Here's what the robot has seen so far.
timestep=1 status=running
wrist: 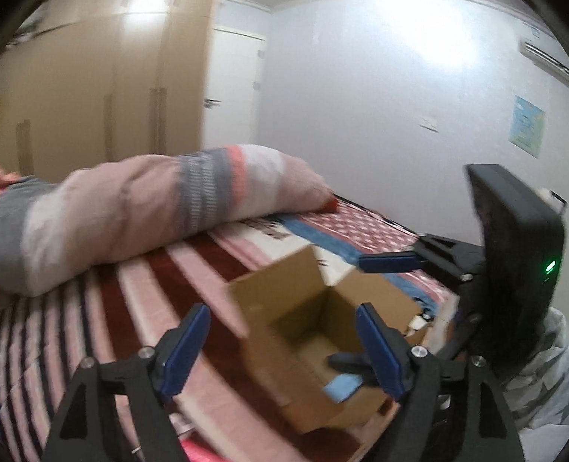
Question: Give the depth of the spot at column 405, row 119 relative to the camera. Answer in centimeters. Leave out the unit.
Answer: 156.1

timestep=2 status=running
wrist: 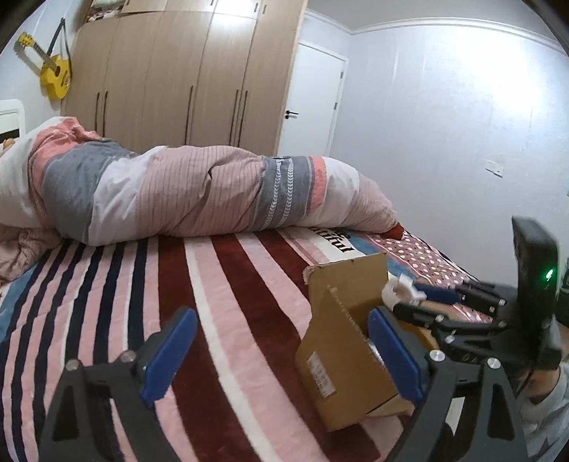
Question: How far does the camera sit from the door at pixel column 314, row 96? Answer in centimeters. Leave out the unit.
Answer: 258.5

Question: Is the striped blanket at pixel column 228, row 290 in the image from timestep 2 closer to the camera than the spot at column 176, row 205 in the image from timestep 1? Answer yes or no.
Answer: yes

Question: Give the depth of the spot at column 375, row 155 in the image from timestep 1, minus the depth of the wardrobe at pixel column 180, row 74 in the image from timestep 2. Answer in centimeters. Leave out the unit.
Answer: 43.8

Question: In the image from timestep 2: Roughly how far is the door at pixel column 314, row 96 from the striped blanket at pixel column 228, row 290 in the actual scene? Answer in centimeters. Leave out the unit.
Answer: 288.4

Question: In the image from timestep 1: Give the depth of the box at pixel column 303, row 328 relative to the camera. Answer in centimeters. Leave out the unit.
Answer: 35.0

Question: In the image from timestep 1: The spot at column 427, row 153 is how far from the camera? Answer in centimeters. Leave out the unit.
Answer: 151.8

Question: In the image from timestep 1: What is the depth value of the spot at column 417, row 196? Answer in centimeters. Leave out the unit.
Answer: 170.0

